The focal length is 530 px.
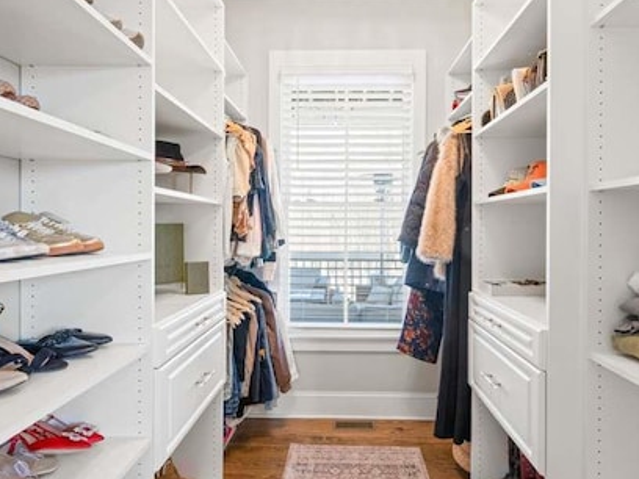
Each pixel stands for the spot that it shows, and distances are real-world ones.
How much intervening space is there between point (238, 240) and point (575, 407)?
1551 millimetres

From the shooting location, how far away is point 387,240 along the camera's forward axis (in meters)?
3.22

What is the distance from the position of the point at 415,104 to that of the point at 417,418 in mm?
1897

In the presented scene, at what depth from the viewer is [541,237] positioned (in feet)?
7.42

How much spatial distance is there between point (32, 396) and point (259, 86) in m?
2.52

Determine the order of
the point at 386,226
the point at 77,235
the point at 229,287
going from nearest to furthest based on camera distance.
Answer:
1. the point at 77,235
2. the point at 229,287
3. the point at 386,226

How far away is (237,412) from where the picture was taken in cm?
251

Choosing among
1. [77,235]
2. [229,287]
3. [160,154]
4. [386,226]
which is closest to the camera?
[77,235]

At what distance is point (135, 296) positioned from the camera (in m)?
1.48

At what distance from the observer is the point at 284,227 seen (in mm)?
2912

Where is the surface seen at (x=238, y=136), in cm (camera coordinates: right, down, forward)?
(-37, -48, 249)

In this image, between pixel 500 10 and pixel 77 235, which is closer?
pixel 77 235

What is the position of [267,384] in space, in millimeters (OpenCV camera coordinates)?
(-257, 715, 2613)

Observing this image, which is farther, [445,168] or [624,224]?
[445,168]

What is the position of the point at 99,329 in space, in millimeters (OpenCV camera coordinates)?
(-612, 251, 1496)

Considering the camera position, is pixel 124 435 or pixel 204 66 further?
pixel 204 66

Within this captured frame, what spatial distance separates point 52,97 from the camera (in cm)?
150

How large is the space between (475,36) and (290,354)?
183cm

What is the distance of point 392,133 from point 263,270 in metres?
1.15

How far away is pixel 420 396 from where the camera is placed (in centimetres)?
317

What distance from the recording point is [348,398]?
127 inches

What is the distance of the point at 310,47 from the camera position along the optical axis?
10.6ft

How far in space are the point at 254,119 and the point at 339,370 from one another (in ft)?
5.32
